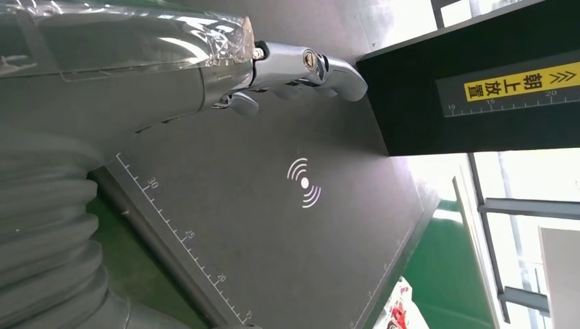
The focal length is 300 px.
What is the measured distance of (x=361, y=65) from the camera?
37.9cm
